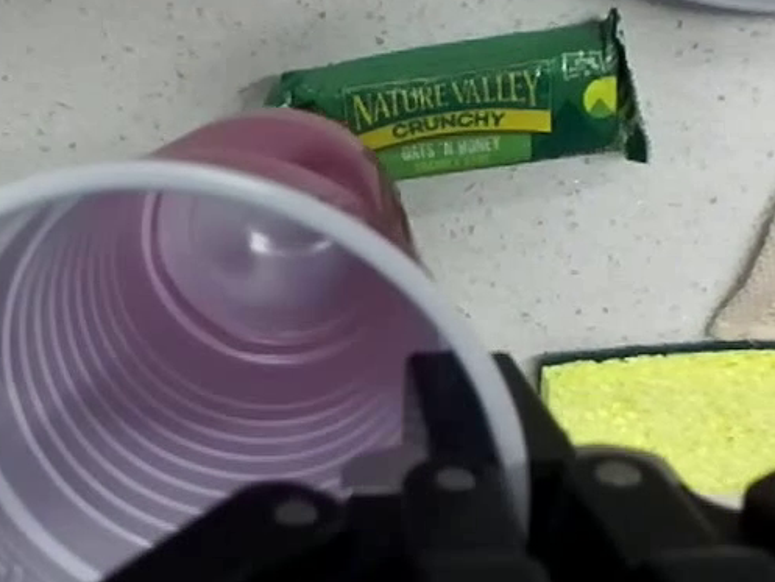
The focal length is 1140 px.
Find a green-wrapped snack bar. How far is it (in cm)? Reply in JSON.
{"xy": [510, 99], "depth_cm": 36.6}
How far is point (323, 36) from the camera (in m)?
0.377
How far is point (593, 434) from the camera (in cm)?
46.2
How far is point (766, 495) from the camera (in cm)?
12.1
